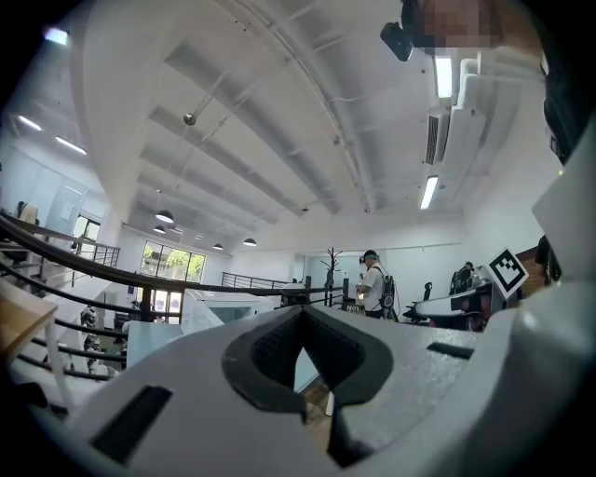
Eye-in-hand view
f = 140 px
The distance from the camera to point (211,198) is 4.4 m.
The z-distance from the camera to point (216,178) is 3.7 m.
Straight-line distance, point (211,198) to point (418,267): 7.1 m.
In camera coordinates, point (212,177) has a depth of 3.7 m.
